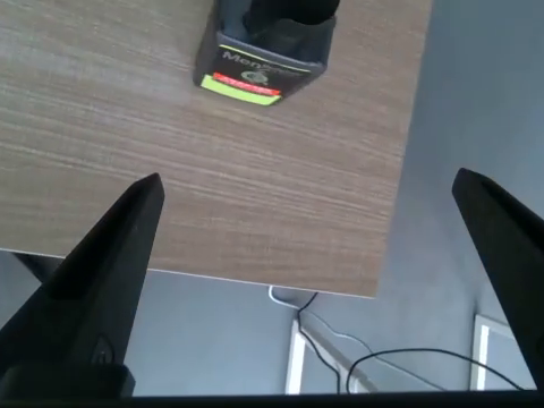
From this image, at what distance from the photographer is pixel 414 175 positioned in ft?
3.845

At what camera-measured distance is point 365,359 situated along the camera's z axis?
1.178 metres

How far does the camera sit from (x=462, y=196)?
0.386 ft

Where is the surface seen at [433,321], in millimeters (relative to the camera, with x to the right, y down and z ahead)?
(552, 400, 1247)

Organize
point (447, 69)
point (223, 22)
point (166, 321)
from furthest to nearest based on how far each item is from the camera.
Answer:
point (447, 69) → point (166, 321) → point (223, 22)

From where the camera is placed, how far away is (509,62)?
126.5 cm

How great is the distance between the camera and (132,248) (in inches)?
3.82

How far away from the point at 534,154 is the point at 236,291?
46.54 inches

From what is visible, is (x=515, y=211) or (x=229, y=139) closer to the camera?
(x=515, y=211)

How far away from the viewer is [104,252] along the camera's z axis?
88 millimetres

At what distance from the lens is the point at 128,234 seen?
0.313ft

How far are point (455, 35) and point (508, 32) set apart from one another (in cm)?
24.5

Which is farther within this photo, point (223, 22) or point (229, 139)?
point (229, 139)

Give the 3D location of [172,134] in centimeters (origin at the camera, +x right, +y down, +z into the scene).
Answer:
(-7.1, -5.0, 26.6)

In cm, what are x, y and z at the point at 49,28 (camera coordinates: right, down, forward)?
(-14.3, -11.3, 23.7)

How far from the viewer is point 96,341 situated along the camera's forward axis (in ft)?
0.248

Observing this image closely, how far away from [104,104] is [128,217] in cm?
18.1

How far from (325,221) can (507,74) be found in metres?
1.315

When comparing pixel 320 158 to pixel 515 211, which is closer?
pixel 515 211

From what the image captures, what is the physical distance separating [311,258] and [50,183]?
0.198 m

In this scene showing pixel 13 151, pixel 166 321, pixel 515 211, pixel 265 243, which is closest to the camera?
pixel 515 211

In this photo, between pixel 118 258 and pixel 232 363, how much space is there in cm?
102.9

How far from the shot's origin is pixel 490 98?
1.243 metres
